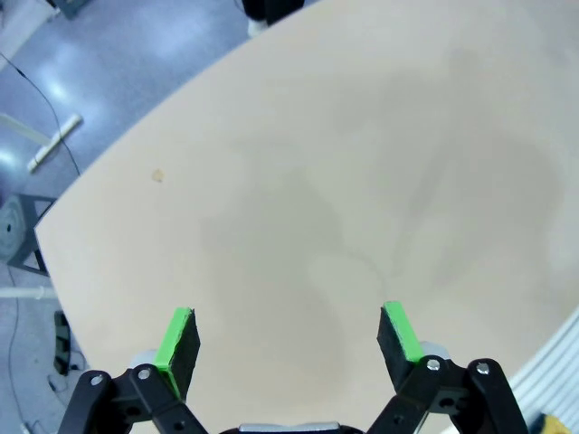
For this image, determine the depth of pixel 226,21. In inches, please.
61 inches

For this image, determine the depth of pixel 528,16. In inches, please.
15 inches

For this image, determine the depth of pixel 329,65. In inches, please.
16 inches

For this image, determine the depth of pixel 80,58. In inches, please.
68 inches

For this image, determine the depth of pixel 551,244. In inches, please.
13 inches

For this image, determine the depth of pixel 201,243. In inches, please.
16 inches

